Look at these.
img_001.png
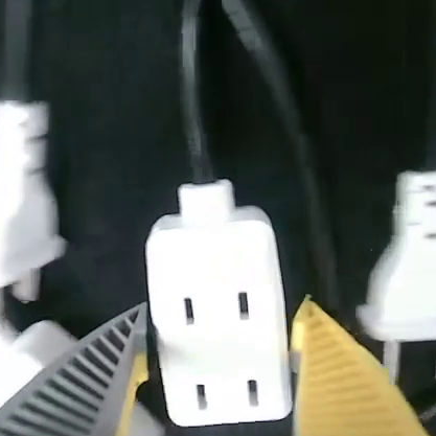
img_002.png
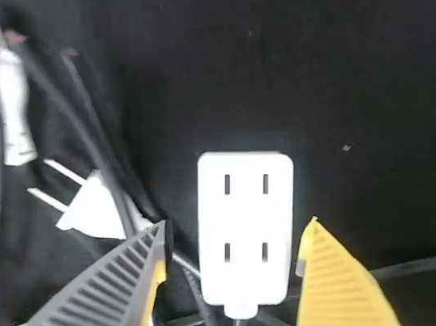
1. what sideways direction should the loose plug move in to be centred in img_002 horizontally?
Right
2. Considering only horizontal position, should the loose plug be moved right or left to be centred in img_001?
Left
